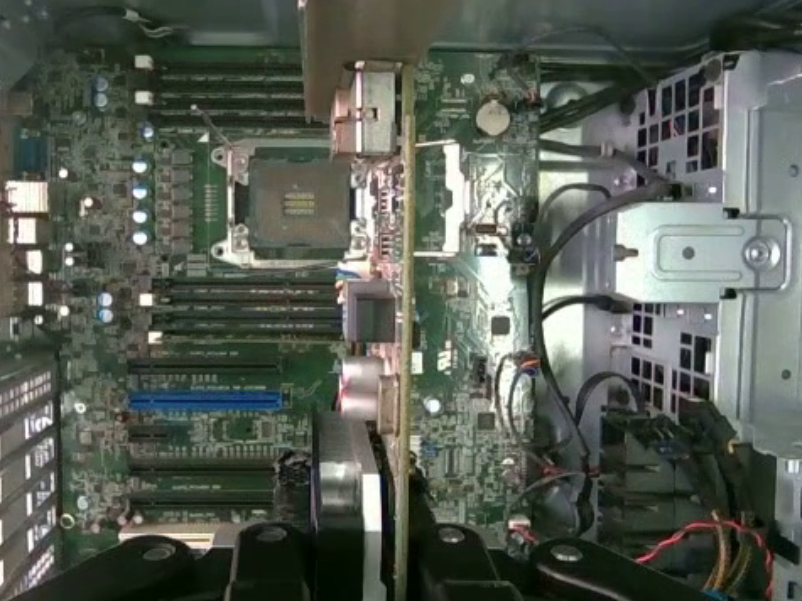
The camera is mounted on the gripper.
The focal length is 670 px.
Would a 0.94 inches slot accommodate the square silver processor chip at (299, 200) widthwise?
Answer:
nope
